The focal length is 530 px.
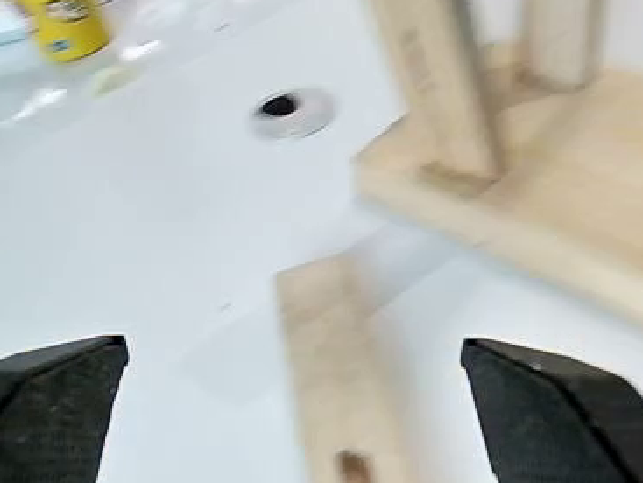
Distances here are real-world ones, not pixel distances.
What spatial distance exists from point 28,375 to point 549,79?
0.288 metres

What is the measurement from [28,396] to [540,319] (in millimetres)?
204

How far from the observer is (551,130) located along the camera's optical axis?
0.275 m

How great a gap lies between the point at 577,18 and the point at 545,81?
36 mm

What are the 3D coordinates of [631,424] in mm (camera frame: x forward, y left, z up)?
(62, -36, -21)

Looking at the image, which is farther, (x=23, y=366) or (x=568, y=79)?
(x=568, y=79)

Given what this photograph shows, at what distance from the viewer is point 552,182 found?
0.811 feet

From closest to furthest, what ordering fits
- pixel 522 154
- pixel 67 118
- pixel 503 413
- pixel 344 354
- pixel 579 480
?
pixel 579 480, pixel 503 413, pixel 344 354, pixel 522 154, pixel 67 118

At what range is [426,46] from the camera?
0.211m

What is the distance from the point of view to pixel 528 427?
74mm

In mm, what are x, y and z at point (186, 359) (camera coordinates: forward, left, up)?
(230, 61, -53)

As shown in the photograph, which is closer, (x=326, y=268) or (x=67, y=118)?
(x=326, y=268)

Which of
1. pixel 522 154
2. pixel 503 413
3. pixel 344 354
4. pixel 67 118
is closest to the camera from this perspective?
pixel 503 413

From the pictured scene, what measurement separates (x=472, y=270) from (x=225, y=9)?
0.384 m

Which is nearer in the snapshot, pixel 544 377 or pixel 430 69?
pixel 544 377

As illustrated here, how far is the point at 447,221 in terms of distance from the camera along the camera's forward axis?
0.858 ft

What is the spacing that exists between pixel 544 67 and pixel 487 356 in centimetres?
24.0

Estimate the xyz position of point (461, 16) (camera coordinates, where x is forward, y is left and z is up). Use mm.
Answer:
(202, -48, 77)

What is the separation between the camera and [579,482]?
6.2cm

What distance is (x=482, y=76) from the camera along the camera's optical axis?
220mm

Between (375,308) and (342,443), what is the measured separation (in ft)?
0.238

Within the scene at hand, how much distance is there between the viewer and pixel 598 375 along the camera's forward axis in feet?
0.230

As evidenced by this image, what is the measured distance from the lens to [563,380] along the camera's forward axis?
69mm
